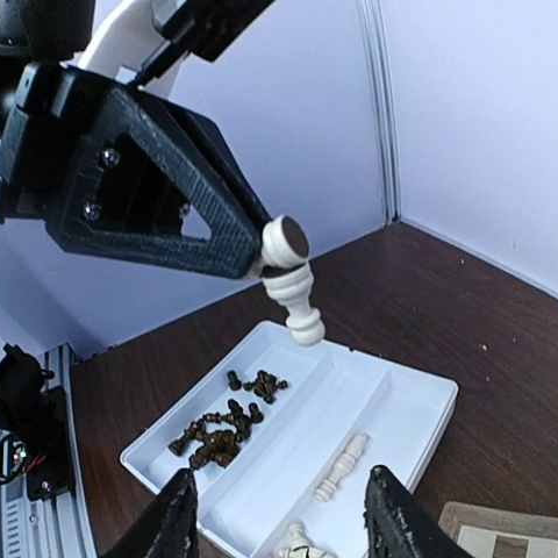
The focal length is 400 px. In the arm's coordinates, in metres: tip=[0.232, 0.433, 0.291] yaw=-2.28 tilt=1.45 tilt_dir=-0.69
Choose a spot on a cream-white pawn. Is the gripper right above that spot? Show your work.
Cream-white pawn: at (349, 458)
Where the gripper would land: below the picture
Error right in the picture ≈ 0.021 m
Error up in the picture ≈ 0.169 m
Picture right, in the arm's axes = (cos(yaw), sin(yaw)) = (cos(-2.28), sin(-2.28)) = (-0.651, -0.759)
Picture up, in the arm's axes = (-sin(yaw), cos(yaw)) = (0.759, -0.651)
Move = error right · picture right + error up · picture up = 0.021 · (-0.651, -0.759) + 0.169 · (0.759, -0.651) = (0.115, -0.126) m
Goal = tip + move = (0.232, 0.433) + (0.115, -0.126) = (0.347, 0.307) m
Length of the move = √(0.115² + (-0.126)²) = 0.171 m
Lined up (within 0.02 m)? 0.171 ≥ 0.02, so no
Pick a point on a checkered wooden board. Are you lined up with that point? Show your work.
Checkered wooden board: at (492, 534)
Where the gripper would land: below the picture
Error right in the picture ≈ 0.136 m
Error up in the picture ≈ 0.053 m
Picture right, in the arm's axes = (cos(yaw), sin(yaw)) = (cos(-2.28), sin(-2.28)) = (-0.651, -0.759)
Picture up, in the arm's axes = (-sin(yaw), cos(yaw)) = (0.759, -0.651)
Move = error right · picture right + error up · picture up = 0.136 · (-0.651, -0.759) + 0.053 · (0.759, -0.651) = (-0.048, -0.138) m
Goal = tip + move = (0.232, 0.433) + (-0.048, -0.138) = (0.184, 0.295) m
Length of the move = √((-0.048)² + (-0.138)²) = 0.146 m
Lined up (within 0.02 m)? 0.146 ≥ 0.02, so no
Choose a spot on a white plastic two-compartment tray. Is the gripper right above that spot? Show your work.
White plastic two-compartment tray: at (344, 392)
Where the gripper would land: below the picture
Error right in the picture ≈ 0.028 m
Error up in the picture ≈ 0.267 m
Picture right, in the arm's axes = (cos(yaw), sin(yaw)) = (cos(-2.28), sin(-2.28)) = (-0.651, -0.759)
Picture up, in the arm's axes = (-sin(yaw), cos(yaw)) = (0.759, -0.651)
Move = error right · picture right + error up · picture up = 0.028 · (-0.651, -0.759) + 0.267 · (0.759, -0.651) = (0.184, -0.195) m
Goal = tip + move = (0.232, 0.433) + (0.184, -0.195) = (0.416, 0.238) m
Length of the move = √(0.184² + (-0.195)²) = 0.268 m
Lined up (within 0.02 m)? 0.268 ≥ 0.02, so no
